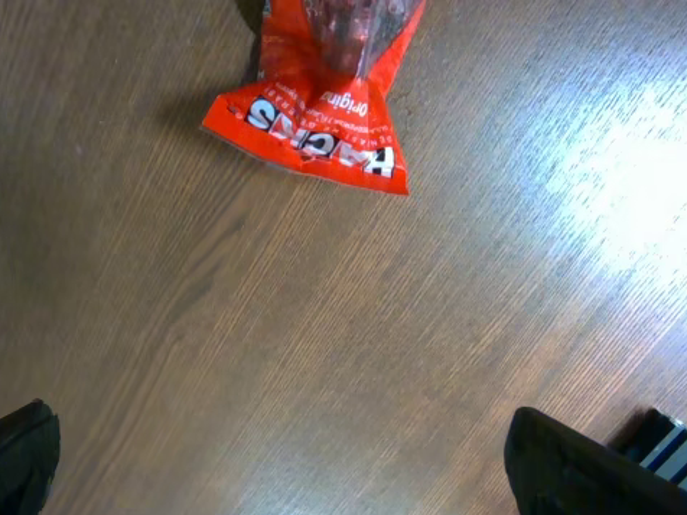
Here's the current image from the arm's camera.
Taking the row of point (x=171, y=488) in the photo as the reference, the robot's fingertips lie above it.
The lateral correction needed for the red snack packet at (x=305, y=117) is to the right.
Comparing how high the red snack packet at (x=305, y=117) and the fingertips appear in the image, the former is higher.
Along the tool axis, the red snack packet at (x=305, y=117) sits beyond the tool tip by 18.1 centimeters.
